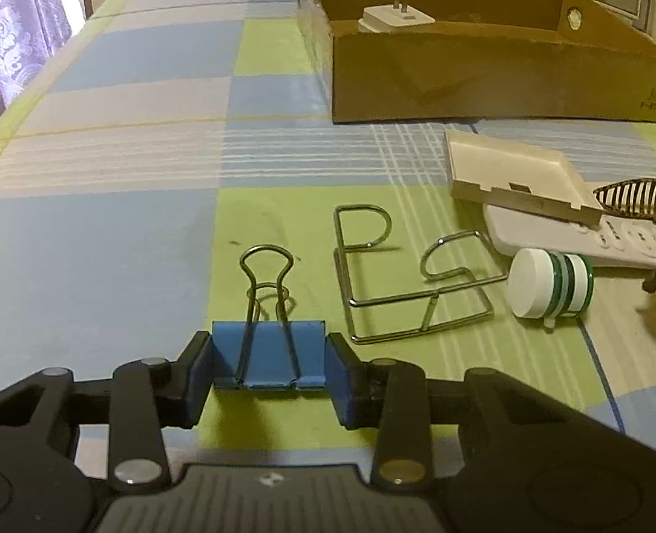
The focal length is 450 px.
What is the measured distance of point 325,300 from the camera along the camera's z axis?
20.0 centimetres

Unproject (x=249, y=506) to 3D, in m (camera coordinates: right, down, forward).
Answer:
(-0.010, 0.033, 0.055)

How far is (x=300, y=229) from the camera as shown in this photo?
22.8 cm

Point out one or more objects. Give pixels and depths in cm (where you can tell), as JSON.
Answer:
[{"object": "white-and-green jar", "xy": [553, 284], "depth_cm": 17.8}, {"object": "blue binder clip", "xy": [268, 354], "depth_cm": 15.1}, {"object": "bent wire stand", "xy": [395, 298]}]

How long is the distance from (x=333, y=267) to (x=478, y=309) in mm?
71

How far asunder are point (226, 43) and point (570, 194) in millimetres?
331

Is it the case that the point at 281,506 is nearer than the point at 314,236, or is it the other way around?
the point at 281,506

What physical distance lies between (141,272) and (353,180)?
128 mm

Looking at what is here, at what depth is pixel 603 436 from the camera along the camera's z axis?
2.63 inches

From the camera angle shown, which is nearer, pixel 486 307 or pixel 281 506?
pixel 281 506

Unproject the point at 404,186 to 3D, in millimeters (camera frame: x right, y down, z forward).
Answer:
(44, -45, 255)

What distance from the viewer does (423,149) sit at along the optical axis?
28.1 centimetres

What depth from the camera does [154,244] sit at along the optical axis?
0.710 feet

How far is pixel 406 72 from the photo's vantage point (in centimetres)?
27.0

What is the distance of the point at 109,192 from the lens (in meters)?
0.241

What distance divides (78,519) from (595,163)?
342 mm

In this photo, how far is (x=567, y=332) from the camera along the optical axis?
0.627ft

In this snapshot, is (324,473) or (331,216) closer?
(324,473)
